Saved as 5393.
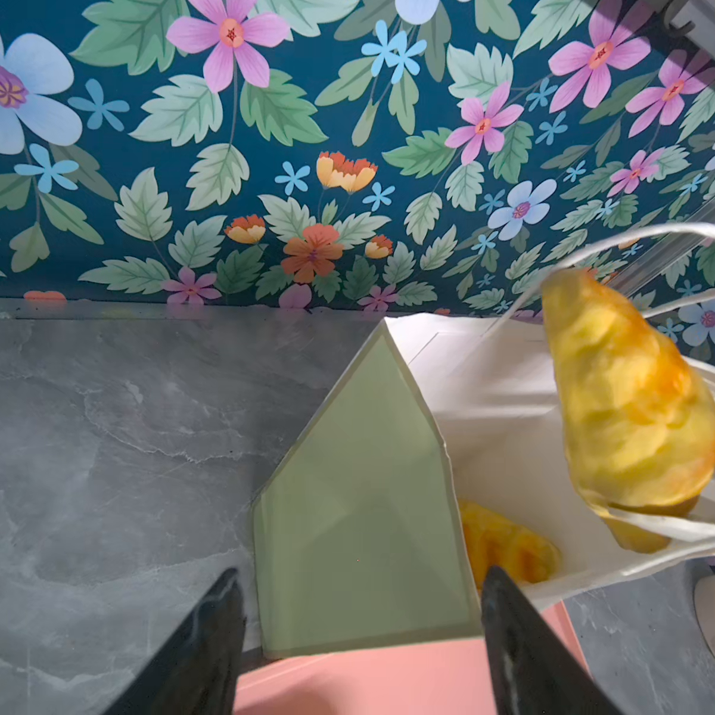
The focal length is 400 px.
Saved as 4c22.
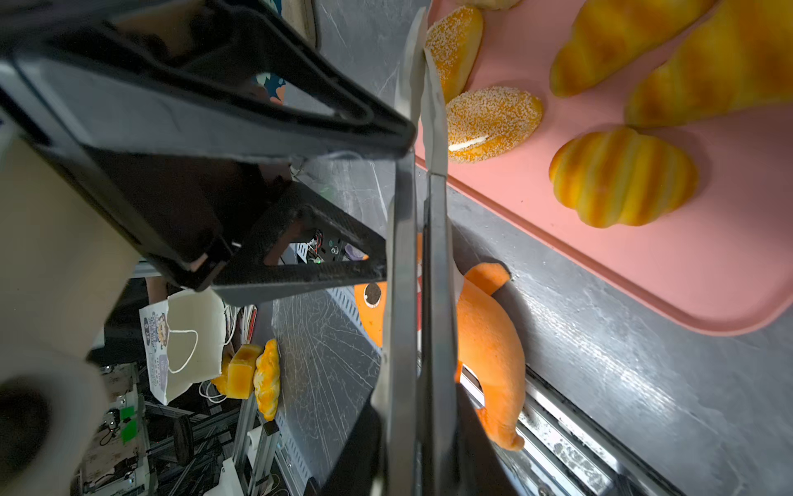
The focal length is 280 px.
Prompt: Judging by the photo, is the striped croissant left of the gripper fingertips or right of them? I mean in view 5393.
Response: right

